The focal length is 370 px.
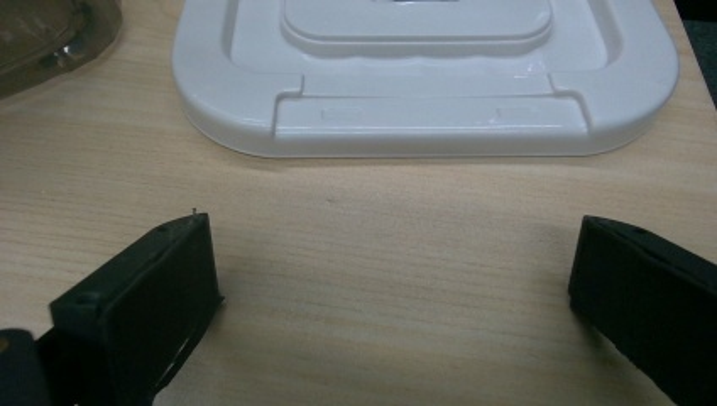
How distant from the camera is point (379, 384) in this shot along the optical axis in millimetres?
86

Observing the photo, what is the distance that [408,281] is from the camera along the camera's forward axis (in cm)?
9.8

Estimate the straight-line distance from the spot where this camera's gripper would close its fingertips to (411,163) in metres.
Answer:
0.020

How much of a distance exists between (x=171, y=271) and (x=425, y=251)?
6.3 cm

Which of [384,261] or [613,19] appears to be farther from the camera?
[613,19]

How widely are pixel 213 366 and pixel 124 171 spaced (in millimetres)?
67

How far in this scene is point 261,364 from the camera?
0.088 metres

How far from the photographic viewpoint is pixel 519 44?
0.406ft

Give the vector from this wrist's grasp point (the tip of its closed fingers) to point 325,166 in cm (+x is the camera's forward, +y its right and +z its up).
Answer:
(0.2, -1.9, 1.8)

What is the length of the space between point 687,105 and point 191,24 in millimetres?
172

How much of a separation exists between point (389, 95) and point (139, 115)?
0.084m

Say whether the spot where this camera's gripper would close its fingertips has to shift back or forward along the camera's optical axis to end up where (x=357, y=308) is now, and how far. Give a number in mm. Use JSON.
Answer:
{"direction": "back", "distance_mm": 18}

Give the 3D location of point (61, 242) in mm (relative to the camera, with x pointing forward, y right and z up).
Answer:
(102, -83, -11)

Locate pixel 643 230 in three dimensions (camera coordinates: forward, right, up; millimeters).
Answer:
(70, 54, -5)

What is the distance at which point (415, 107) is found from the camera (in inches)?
4.37

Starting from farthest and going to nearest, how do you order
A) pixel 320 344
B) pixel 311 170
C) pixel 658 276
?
pixel 311 170 > pixel 320 344 > pixel 658 276

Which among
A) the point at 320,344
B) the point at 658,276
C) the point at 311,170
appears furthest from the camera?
the point at 311,170

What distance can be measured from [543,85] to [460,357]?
0.085 metres

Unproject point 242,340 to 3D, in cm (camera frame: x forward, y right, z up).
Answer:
(9.1, -2.9, -3.4)

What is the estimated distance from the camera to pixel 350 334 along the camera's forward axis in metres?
0.091

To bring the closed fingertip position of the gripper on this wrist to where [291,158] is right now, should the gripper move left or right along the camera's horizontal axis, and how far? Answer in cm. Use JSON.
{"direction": "left", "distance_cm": 3.0}

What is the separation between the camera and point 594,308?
0.076 meters

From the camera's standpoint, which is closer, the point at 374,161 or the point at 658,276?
the point at 658,276

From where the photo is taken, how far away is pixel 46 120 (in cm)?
12.2

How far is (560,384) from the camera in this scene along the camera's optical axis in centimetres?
8.6

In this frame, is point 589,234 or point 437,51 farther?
point 437,51

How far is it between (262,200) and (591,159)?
0.103 meters
